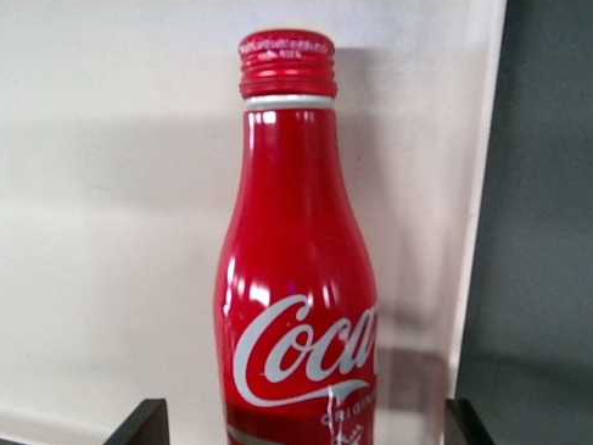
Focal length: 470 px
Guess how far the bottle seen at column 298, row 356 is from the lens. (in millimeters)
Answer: Around 132 millimeters.
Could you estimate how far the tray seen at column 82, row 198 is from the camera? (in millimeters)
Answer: Maybe 208 millimeters.
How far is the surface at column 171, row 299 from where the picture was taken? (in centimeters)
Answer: The depth is 20.7 centimeters.
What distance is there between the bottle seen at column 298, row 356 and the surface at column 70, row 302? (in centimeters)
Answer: approx 14.0 centimeters
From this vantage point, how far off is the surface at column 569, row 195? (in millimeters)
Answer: 152 millimeters or so.
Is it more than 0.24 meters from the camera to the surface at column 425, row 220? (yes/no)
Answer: No.
